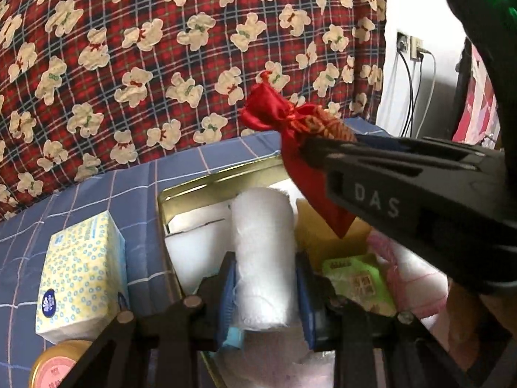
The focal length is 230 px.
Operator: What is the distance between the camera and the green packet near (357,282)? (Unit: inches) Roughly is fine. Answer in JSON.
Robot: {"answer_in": 6}
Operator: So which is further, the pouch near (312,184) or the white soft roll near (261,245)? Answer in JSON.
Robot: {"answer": "pouch"}
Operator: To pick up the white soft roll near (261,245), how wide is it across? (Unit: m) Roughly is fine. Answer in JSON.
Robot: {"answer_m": 0.03}
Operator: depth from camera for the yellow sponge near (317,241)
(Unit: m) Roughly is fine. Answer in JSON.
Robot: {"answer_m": 0.18}
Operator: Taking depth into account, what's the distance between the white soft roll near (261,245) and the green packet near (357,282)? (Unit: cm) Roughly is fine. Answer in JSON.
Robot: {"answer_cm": 10}
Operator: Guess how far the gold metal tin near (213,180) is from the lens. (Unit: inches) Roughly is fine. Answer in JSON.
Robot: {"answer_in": 10}
